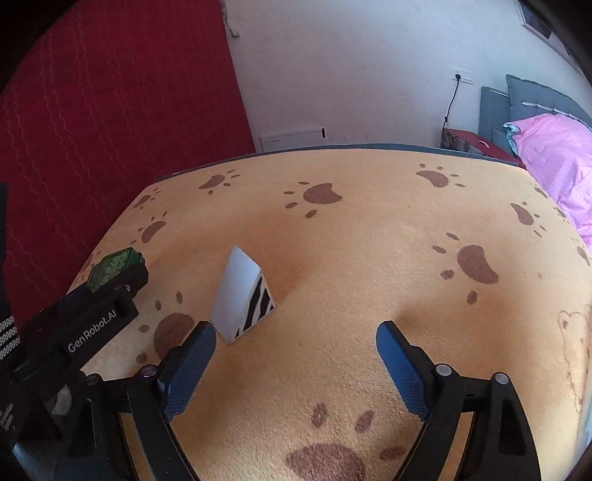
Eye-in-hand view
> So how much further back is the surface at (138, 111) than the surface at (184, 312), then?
21.3 centimetres
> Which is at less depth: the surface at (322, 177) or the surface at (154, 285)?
the surface at (154, 285)
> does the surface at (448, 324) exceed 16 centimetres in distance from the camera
no
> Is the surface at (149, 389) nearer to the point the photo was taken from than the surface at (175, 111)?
yes
